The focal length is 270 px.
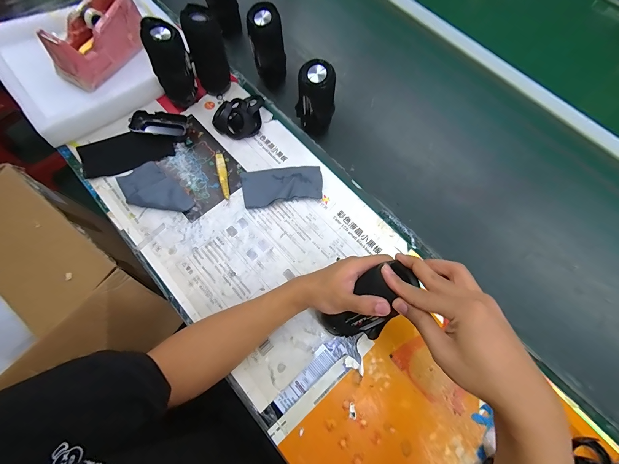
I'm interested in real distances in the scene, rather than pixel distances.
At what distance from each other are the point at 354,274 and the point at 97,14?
711mm

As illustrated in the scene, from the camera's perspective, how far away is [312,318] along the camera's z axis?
0.45 meters

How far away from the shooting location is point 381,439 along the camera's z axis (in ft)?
1.29

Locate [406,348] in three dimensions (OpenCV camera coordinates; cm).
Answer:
(15.8, 18.9, 43.8)

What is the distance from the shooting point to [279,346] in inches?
17.07

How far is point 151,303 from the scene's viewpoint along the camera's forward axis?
1.877ft

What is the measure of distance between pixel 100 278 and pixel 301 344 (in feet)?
1.31

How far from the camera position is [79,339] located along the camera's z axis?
516 mm

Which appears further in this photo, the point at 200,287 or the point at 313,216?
the point at 313,216

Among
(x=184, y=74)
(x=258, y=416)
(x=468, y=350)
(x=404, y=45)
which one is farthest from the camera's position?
(x=404, y=45)

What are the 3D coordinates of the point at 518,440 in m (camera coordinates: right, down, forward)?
(0.173, 0.172, 0.223)

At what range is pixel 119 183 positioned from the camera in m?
0.52

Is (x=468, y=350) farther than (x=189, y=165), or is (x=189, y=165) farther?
(x=189, y=165)

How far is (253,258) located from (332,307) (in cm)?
19.0

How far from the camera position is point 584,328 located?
0.46m

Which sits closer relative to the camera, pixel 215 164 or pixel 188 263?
pixel 188 263

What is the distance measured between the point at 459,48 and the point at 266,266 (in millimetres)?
818

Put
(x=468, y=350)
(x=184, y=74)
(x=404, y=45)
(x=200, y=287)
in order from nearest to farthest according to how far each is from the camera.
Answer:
(x=468, y=350)
(x=200, y=287)
(x=184, y=74)
(x=404, y=45)

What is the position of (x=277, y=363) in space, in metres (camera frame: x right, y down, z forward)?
(-0.051, 0.207, 0.424)

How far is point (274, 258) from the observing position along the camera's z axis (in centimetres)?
48.5

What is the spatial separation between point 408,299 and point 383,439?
0.25 m

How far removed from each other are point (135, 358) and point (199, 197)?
0.937ft

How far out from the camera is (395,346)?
0.44 m
